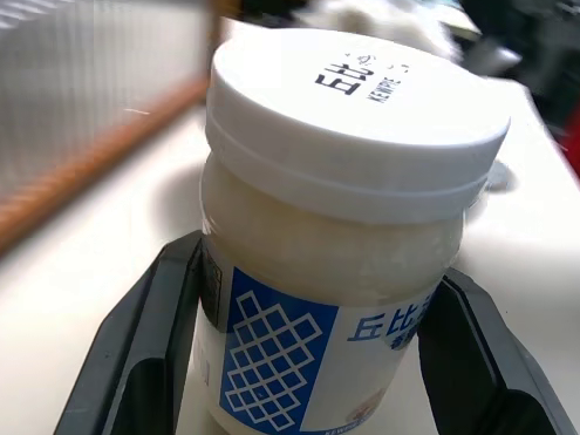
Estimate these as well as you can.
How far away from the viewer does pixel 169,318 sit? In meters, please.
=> Approx. 0.074 m.
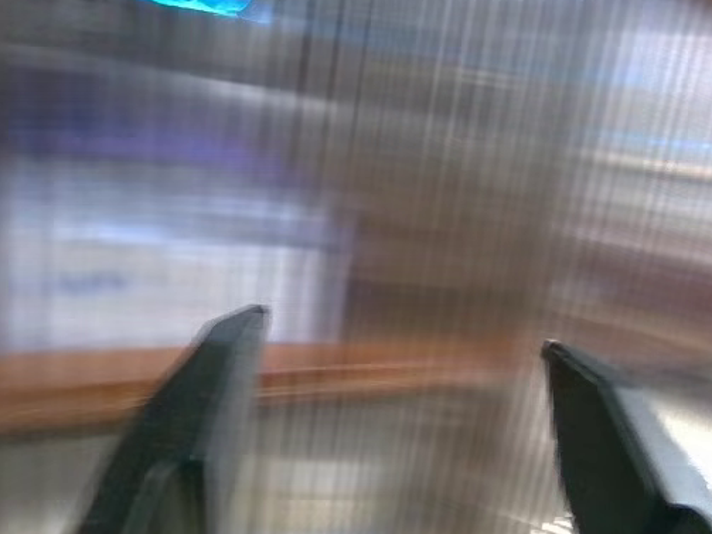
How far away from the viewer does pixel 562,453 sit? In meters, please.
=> Approx. 0.101 m.
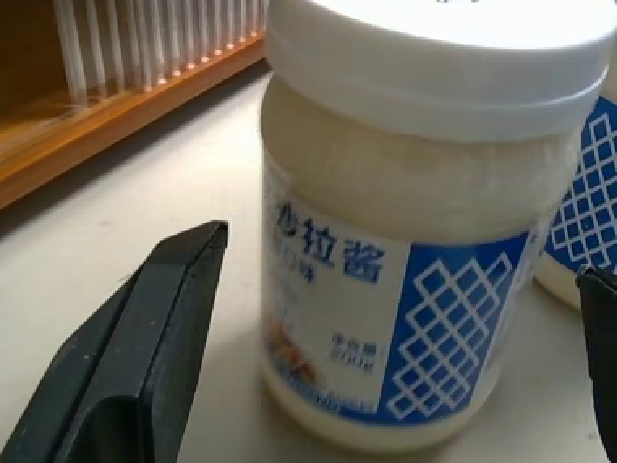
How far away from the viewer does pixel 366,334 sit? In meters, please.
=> Approx. 0.117 m.
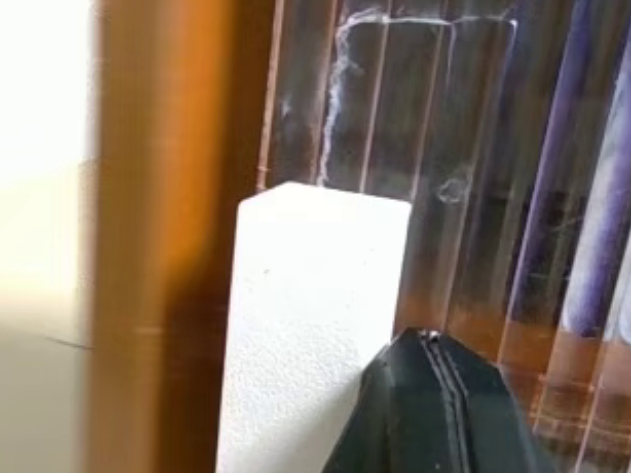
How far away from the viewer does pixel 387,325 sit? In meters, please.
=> Approx. 0.096 m.
